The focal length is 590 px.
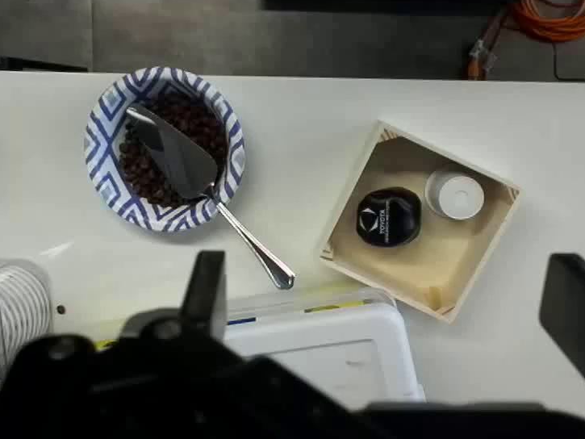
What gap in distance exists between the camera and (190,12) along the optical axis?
1.412 meters

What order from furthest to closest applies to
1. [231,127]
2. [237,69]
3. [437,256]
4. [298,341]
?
[237,69] → [437,256] → [231,127] → [298,341]

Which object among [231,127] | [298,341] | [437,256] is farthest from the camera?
[437,256]

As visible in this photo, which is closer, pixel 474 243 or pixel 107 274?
pixel 474 243

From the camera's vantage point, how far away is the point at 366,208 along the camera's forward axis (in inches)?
20.59

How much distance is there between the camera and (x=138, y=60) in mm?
1444

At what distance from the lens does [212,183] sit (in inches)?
21.53

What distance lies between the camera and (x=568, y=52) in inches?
52.61

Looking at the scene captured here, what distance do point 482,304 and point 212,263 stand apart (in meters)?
0.484

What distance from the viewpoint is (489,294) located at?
576 millimetres

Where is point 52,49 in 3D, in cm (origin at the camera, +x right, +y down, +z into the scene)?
(-60.4, -42.7, 145.4)

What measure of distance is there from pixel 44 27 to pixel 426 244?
126.0 centimetres

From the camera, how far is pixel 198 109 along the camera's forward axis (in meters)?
0.548

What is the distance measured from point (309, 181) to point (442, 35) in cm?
95.5

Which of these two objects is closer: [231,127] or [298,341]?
[298,341]

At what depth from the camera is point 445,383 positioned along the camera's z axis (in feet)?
1.959

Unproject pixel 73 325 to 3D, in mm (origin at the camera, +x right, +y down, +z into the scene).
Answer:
(-232, 112, 619)

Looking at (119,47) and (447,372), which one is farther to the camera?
(119,47)

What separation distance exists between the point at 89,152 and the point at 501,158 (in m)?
0.381

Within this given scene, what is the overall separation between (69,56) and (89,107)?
3.269ft

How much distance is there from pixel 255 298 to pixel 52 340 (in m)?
0.482

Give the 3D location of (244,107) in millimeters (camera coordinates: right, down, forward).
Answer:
(-47, -107, 560)

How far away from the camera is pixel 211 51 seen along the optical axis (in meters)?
1.426
